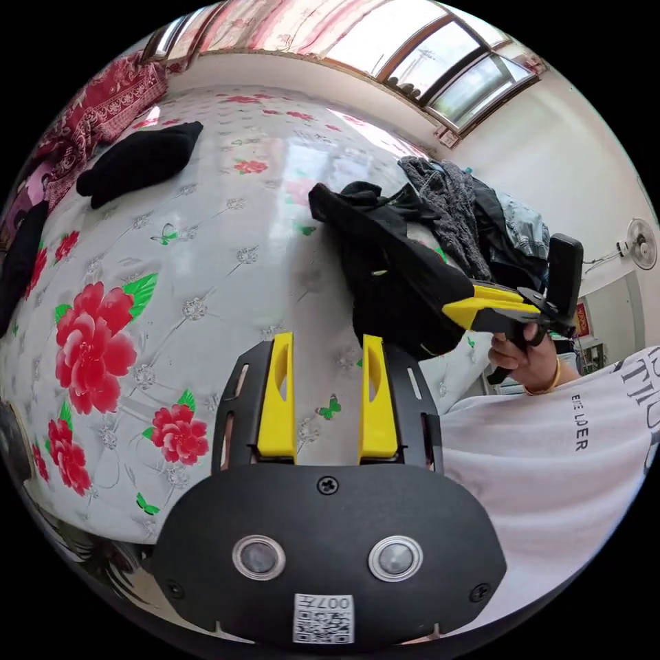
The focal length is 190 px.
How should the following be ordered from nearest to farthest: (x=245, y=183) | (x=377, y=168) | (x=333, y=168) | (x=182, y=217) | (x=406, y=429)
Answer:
(x=406, y=429), (x=182, y=217), (x=245, y=183), (x=333, y=168), (x=377, y=168)

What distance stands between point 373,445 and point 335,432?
0.20m

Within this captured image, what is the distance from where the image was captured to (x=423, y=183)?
0.61m

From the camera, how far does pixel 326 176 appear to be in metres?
0.41

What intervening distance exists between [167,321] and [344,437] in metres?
0.28

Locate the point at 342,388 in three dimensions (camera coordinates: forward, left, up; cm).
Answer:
(26.6, -1.5, -7.6)

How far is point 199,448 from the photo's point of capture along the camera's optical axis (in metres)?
0.17

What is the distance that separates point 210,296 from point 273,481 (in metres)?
0.25

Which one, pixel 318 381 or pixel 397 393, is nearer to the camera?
pixel 397 393

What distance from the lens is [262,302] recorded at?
0.25m

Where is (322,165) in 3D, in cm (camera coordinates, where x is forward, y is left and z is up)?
(42.0, 2.7, 47.9)

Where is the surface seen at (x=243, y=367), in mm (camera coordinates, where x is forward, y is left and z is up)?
(92, 45, -16)

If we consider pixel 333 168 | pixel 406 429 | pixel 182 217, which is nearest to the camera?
pixel 406 429

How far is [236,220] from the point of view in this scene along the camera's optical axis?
26.7cm

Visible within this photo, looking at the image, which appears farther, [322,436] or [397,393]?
[322,436]

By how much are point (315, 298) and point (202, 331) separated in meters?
0.17

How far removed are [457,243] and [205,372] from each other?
0.76 m

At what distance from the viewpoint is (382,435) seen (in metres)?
0.07

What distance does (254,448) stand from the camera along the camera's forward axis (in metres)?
0.06

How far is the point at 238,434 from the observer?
0.207 feet

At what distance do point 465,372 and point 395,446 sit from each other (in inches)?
18.38

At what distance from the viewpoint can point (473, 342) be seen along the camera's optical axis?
45.6 centimetres

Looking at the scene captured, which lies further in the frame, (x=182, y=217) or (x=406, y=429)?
(x=182, y=217)
